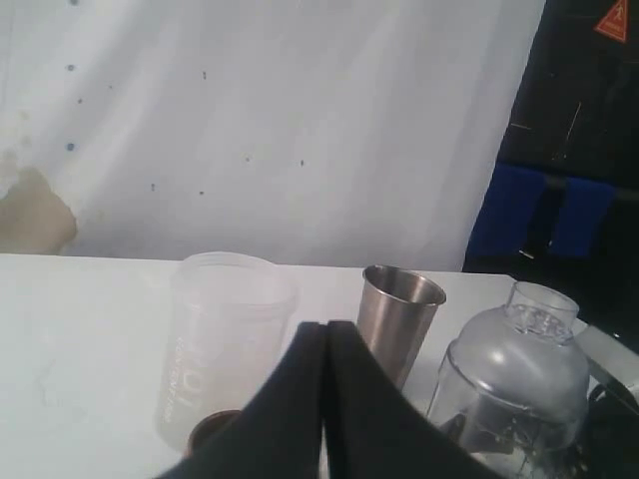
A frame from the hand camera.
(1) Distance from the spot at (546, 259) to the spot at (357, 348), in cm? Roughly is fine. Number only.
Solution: 185
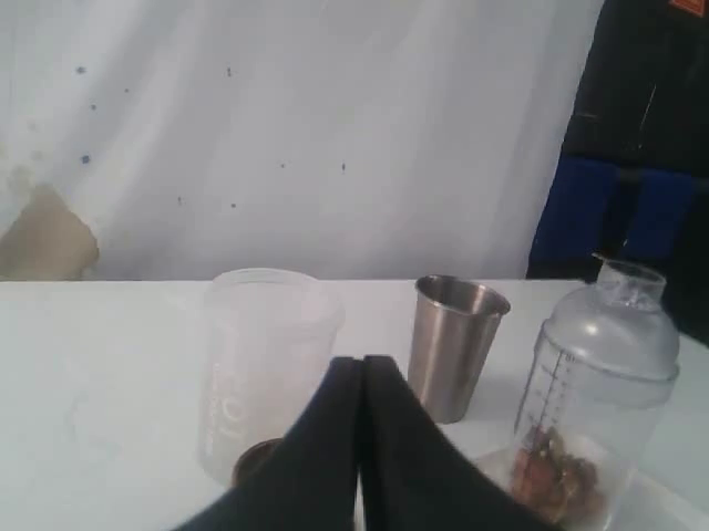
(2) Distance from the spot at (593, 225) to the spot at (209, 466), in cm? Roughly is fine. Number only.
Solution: 149
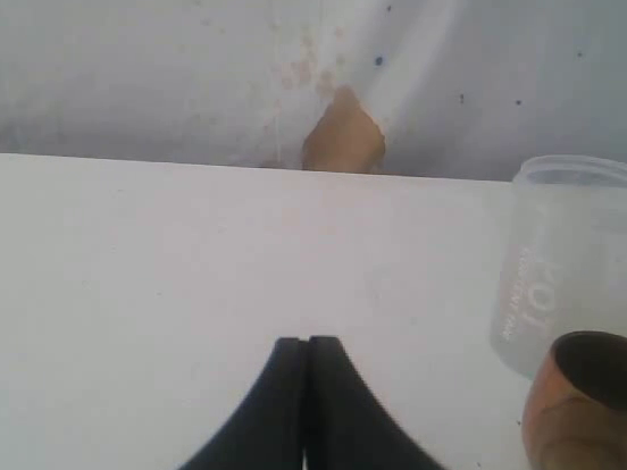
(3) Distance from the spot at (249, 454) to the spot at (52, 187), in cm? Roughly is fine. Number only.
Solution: 66
